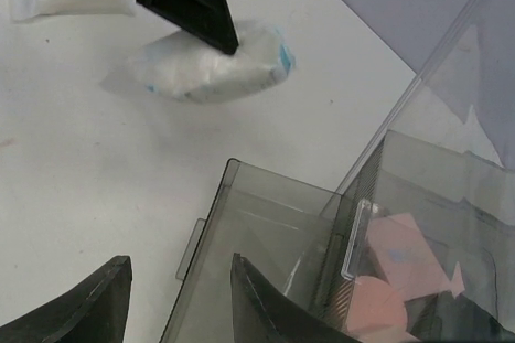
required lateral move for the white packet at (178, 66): left
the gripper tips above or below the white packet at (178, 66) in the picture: below
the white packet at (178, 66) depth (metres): 0.36
